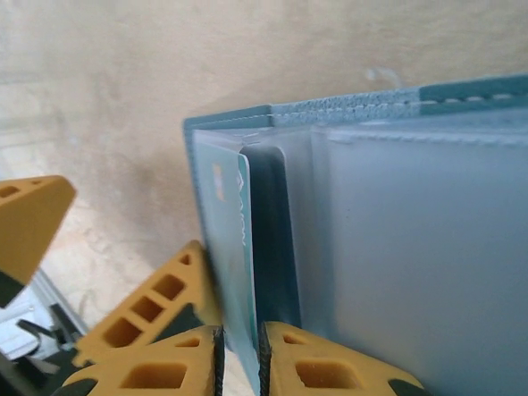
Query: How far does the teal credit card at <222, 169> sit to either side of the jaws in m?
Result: 0.006 m left.
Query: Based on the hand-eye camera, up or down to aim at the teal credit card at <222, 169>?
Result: Up.
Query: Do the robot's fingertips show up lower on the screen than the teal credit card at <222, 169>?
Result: Yes.
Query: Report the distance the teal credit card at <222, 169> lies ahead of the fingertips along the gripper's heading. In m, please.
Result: 0.035 m.
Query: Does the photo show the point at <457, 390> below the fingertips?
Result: Yes.
